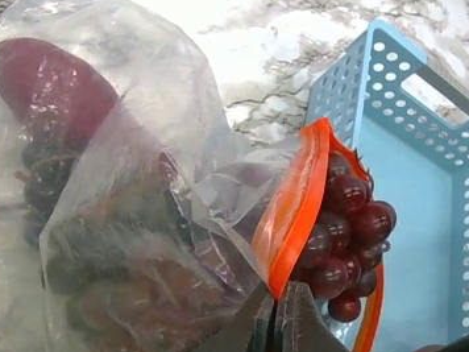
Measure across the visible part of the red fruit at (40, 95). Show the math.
Actual span ≈ 4.3 cm
Edge pixels: (21, 122), (71, 54)
Span in pixels = sqrt((71 - 21)^2 + (122 - 54)^2) = 84 px
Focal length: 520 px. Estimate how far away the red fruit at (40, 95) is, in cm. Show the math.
Depth = focal length * actual span / span in pixels = 520 * 4.3 / 84 = 26.6 cm
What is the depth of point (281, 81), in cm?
43.2
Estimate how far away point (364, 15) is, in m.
0.536
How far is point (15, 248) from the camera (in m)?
0.258
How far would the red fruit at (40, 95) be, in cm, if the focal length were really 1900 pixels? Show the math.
Depth = focal length * actual span / span in pixels = 1900 * 4.3 / 84 = 97.3 cm
